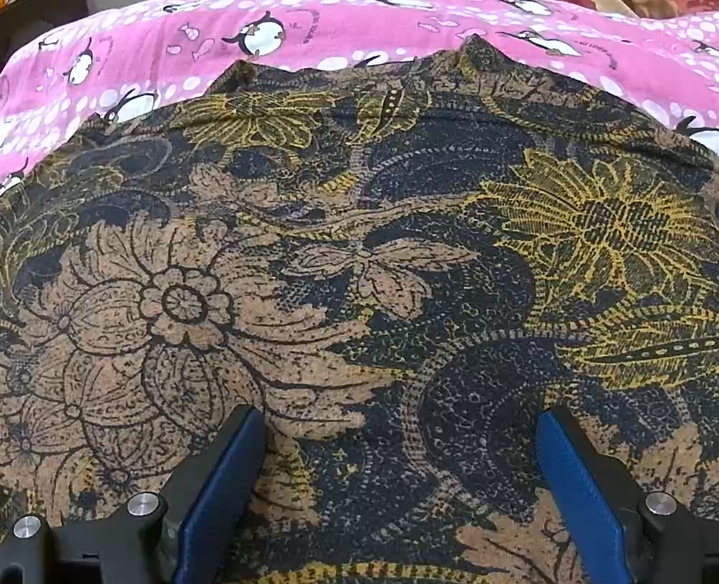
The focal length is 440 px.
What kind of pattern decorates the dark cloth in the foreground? Large flowers and leaves
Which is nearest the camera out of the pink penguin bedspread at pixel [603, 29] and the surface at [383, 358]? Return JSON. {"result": "surface at [383, 358]"}
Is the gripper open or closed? The gripper is open, with its two fingers spread apart.
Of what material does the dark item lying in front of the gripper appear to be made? It appears to be made of woven fabric.
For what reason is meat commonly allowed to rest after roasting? Resting helps the meat retain its juices when it is carved.
